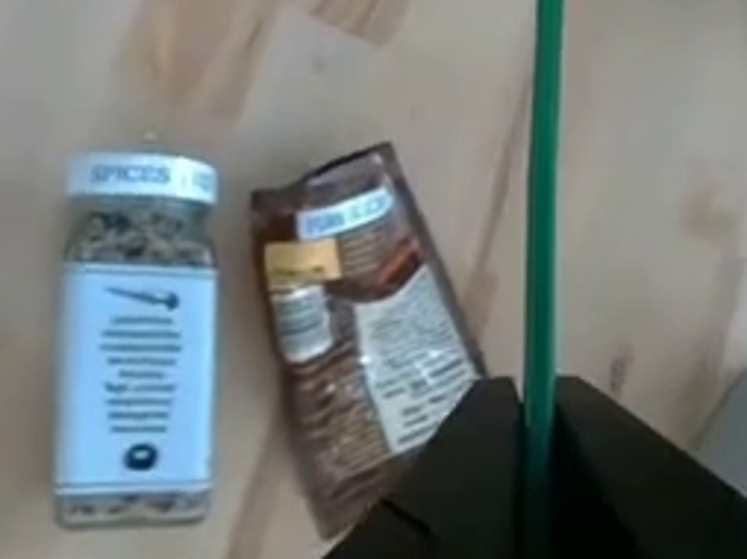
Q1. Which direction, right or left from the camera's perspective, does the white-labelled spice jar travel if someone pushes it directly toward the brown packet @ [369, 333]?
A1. right

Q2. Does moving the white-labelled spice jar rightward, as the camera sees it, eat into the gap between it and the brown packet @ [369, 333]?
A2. yes

